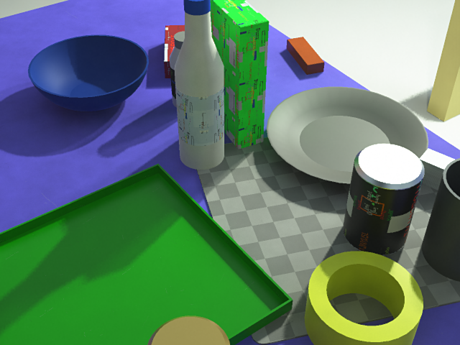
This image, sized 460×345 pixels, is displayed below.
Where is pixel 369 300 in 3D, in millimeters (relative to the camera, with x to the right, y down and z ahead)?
(149, 137, 670)

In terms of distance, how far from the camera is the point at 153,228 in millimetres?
745

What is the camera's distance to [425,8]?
319.1 cm

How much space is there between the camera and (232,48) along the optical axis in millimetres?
779

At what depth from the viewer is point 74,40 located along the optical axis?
98.8 cm

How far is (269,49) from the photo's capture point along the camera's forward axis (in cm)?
107.2

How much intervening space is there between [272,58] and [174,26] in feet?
0.575

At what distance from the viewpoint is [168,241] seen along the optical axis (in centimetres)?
72.9

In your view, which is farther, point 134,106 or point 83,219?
point 134,106

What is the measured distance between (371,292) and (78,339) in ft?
1.009

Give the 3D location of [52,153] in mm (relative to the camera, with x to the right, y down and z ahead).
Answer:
(-243, -26, 859)

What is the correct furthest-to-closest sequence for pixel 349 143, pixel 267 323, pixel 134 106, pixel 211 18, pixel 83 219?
pixel 134 106, pixel 349 143, pixel 211 18, pixel 83 219, pixel 267 323

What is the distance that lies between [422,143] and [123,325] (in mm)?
459

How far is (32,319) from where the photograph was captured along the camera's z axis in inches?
25.47

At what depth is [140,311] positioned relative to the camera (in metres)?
0.655

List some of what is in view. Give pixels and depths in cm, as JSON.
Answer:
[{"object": "bowl", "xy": [89, 71], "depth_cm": 99.7}]

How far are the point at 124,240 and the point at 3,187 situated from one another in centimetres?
19.3

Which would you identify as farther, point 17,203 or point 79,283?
point 17,203
